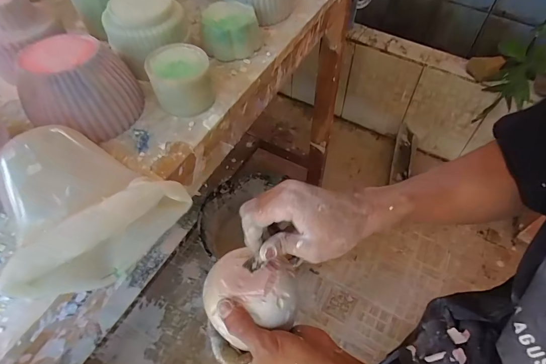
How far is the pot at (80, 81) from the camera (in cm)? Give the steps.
Edge pixels: (17, 89), (142, 89)
Physical span ≈ 12.6 cm
Span in the image = 142 - 17 = 125 px
Focal length ≈ 330 px
Depth = focal length · physical span / span in the image = 330 · 12.6 / 125 = 33.3 cm
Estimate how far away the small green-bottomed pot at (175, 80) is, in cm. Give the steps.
Edge pixels: (179, 43), (179, 117)
Physical span ≈ 8.2 cm
Span in the image = 117 - 43 = 74 px
Depth = focal length · physical span / span in the image = 330 · 8.2 / 74 = 36.6 cm
